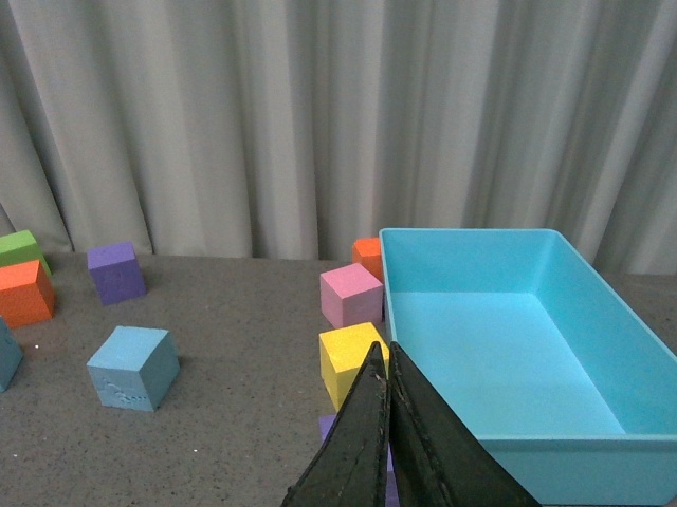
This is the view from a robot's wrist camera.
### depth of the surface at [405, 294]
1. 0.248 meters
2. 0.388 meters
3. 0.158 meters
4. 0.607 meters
4

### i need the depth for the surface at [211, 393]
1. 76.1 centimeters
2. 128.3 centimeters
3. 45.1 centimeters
3

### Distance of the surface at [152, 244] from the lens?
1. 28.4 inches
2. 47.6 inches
1

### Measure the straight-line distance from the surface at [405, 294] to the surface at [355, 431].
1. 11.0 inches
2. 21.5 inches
2

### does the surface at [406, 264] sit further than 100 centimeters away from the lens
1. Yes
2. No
2

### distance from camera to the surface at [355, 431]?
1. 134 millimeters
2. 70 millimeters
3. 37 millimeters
2

